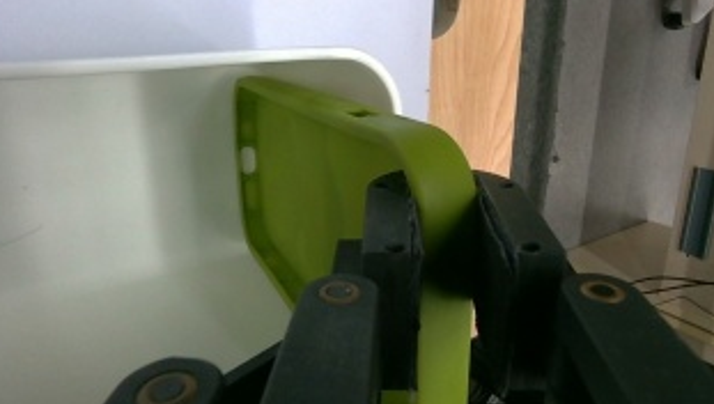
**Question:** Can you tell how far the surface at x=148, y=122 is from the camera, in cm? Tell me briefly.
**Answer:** The surface at x=148, y=122 is at a depth of 20 centimetres.

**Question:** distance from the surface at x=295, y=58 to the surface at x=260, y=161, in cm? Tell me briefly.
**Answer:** Measured point to point, the surface at x=295, y=58 and the surface at x=260, y=161 are 10 centimetres apart.

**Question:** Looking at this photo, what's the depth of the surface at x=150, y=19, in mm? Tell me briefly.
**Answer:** In this image, the depth of the surface at x=150, y=19 is roughly 193 millimetres.

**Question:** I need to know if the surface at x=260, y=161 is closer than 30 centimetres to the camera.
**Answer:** yes

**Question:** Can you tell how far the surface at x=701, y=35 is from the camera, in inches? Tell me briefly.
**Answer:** Seen from the camera, the surface at x=701, y=35 lies at a depth of 65 inches.

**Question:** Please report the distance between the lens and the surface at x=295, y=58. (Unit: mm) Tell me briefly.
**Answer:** The camera is separated from the surface at x=295, y=58 by 129 millimetres.

